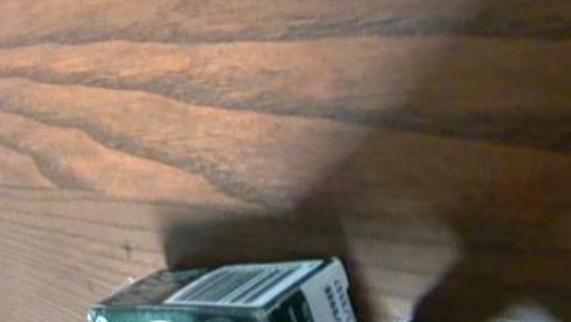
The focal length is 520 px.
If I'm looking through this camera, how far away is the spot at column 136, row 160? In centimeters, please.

13.8 centimeters.

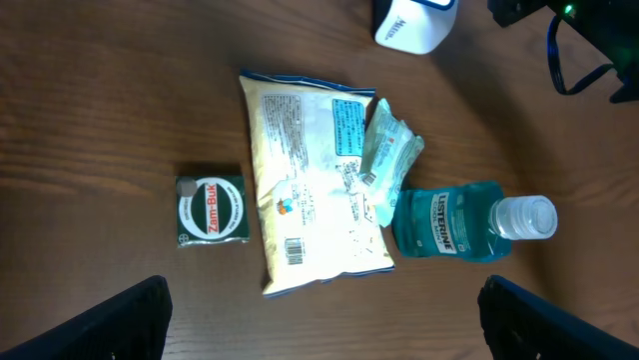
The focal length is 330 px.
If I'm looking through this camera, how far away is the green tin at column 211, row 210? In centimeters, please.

29.1 centimeters.

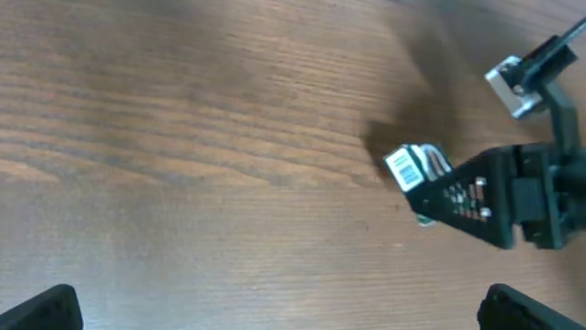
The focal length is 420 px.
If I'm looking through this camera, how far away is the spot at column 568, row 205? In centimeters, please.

26.6 centimeters.

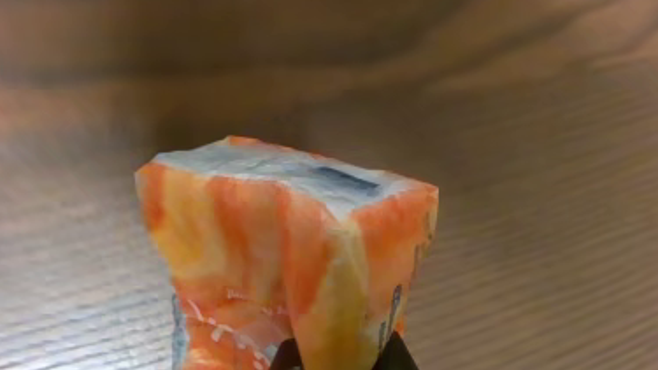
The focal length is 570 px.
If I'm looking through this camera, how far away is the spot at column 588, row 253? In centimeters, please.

23.3 centimeters.

